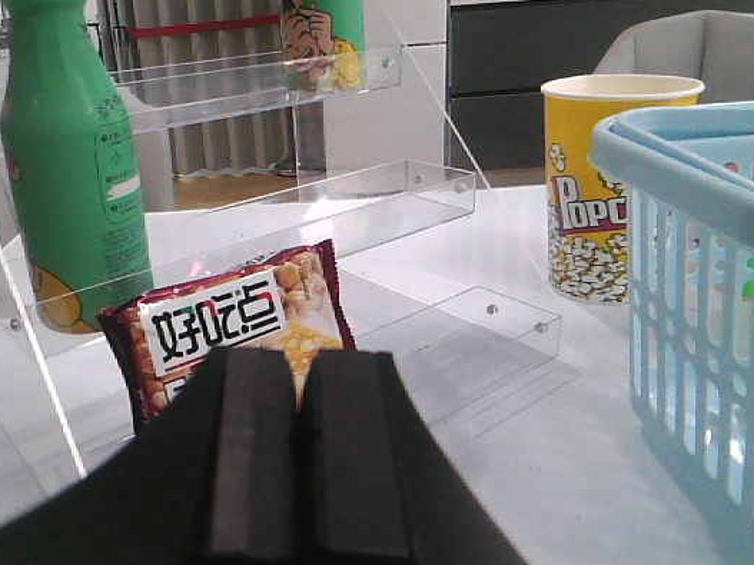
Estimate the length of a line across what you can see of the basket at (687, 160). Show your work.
Physical size ~ 20.8 cm
Edges: (674, 107), (674, 475)
Size in pixels = 475 - 107 = 368 px
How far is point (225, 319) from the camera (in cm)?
36.9
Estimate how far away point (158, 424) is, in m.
0.090
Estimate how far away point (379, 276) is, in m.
0.692
